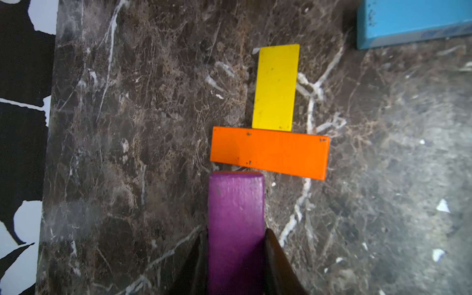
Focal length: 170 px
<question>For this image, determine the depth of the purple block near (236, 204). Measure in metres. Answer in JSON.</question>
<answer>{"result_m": 0.087}</answer>
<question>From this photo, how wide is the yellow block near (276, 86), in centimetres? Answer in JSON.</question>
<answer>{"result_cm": 3.0}</answer>
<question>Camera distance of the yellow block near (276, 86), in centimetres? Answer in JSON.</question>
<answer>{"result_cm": 12.5}</answer>
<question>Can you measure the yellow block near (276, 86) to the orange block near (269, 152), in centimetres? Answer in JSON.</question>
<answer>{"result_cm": 4.6}</answer>
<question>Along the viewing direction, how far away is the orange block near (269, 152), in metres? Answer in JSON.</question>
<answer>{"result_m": 0.126}</answer>
